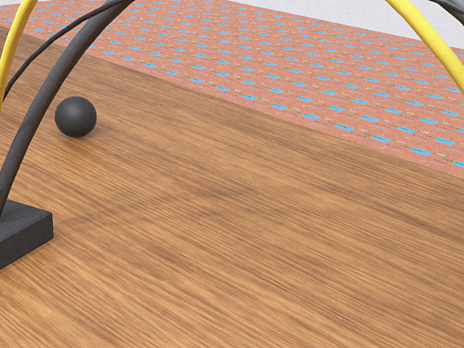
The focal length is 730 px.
The camera is separated from the ball at (75,117) by 0.874 meters.
As the crow flies, the ball at (75,117) to the point at (28,239) is 0.275 meters.
The estimated depth of the point at (24,12) from the camera is 0.482 meters.
The depth of the point at (21,227) is 0.619 meters.
Seen from the camera, of the point at (441,186) and the point at (11,154) the further one is the point at (441,186).
Comparing how far the point at (28,239) and the point at (364,72) are from the camera, the nearer is the point at (28,239).
Looking through the camera, the point at (10,255) is about 0.612 meters away.
Measured point to point, the point at (364,72) and the point at (10,255) are 3.837 meters apart.
